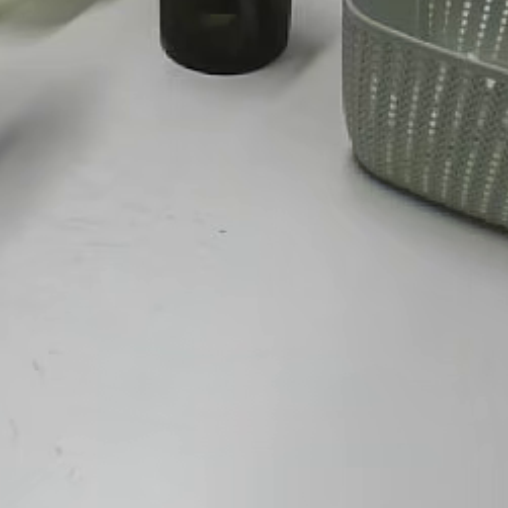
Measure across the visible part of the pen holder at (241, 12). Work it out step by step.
True span ≈ 7.4 cm
Opposite edges: (160, 12), (290, 12)
Apparent span = 290 - 160 = 130 px
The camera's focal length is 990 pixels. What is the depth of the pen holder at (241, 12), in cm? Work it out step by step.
Depth = focal length * true span / apparent span = 990 * 7.4 / 130 = 56.4 cm
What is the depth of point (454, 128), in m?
0.454
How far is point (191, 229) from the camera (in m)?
0.492
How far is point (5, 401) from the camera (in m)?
0.425
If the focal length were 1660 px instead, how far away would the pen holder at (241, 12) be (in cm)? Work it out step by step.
Depth = focal length * true span / apparent span = 1660 * 7.4 / 130 = 94.5 cm
